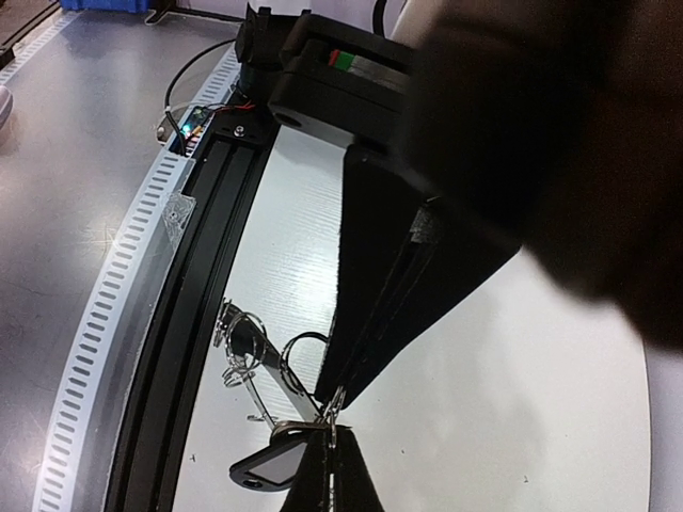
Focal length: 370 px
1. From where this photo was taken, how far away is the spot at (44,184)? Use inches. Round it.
roughly 13 in
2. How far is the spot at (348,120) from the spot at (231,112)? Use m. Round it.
roughly 0.42 m
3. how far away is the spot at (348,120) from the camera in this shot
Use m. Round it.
roughly 0.08 m
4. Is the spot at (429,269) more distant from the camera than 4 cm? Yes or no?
yes
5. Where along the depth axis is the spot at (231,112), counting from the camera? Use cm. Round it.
roughly 44 cm
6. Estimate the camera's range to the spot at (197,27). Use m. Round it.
roughly 0.53 m
